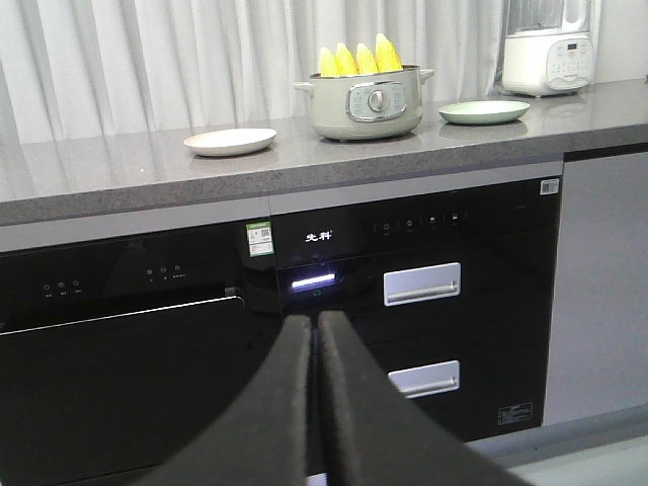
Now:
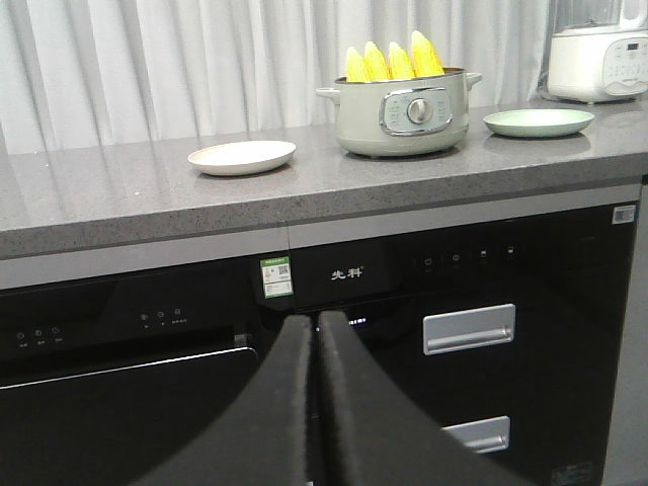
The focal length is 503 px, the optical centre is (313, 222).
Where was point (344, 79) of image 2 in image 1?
[318, 75]
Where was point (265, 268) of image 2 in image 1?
[250, 231]
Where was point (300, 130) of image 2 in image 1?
[282, 121]
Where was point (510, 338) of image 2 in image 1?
[457, 292]
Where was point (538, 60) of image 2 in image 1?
[494, 59]
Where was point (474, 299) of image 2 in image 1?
[425, 258]
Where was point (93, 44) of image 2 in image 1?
[97, 44]
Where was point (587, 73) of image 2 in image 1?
[533, 70]
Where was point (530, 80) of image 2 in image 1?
[487, 76]
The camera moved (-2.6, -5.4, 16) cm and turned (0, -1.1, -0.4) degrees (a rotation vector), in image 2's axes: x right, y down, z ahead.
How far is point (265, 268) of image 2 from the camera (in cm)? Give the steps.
Same point in image 1: (250, 231)
Lens distortion: small
Without the rotation = (250, 231) rotated by (0, 1.1, 0.4) degrees = (260, 231)
Disparity in y = 231 - 268 = -37 px
Pixels from centre = 231 - 222 = 9 px
Depth = (focal length * move down - pixels from centre * move ahead) / disparity = (503 * (-5.4) - 9 * 16) / (-37) = (-2716.2 - 144) / (-37) = -2860.2 / (-37) = 77.3 cm
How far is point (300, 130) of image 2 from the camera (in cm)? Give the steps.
Same point in image 1: (282, 121)
Lens distortion: small
Without the rotation = (282, 121) rotated by (0, 1.1, 0.4) degrees = (292, 121)
Disparity in y = 121 - 130 = -9 px, too small to triangulate
Depth ≈ 127.5 cm
